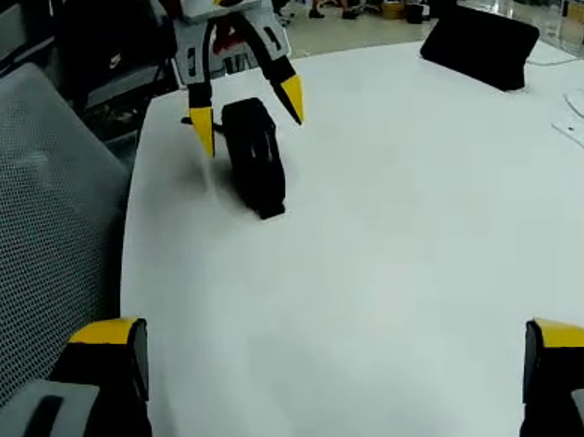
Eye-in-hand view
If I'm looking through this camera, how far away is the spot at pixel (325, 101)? 45 cm from the camera.
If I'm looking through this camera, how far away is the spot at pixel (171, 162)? 38 cm from the camera.
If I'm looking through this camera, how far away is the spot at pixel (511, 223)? 25 cm from the camera.
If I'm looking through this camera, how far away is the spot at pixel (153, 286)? 25 cm from the camera.
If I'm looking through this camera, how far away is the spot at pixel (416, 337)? 19 cm from the camera.
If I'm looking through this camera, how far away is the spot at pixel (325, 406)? 17 cm from the camera.
